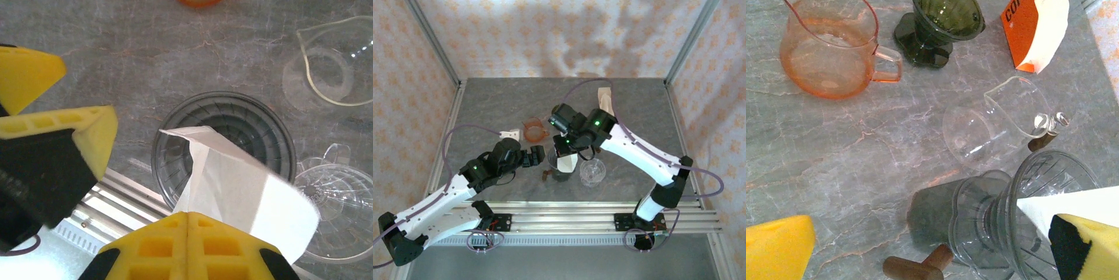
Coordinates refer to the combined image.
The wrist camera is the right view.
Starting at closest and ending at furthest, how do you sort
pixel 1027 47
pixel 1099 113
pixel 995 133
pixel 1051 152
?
pixel 1051 152
pixel 995 133
pixel 1027 47
pixel 1099 113

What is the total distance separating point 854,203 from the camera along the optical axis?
260 millimetres

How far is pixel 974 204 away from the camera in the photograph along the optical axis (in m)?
0.21

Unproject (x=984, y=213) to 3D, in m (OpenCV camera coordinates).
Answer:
(0.046, 0.064, 0.211)

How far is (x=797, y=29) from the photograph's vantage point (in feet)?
0.68

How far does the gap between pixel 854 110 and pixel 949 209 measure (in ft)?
0.55

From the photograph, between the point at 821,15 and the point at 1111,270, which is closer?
the point at 1111,270

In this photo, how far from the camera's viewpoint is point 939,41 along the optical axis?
1.044 ft

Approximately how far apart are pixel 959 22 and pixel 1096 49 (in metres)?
0.53

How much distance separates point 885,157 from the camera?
0.29 m

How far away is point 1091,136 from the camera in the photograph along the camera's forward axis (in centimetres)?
52.3

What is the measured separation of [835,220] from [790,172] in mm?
67

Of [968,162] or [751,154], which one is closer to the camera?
[751,154]

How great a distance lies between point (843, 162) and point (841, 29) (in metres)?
0.18

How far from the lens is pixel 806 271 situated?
0.730 ft

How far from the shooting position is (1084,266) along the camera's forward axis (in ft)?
0.24

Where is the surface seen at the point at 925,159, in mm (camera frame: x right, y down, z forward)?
(-9, 26, 317)
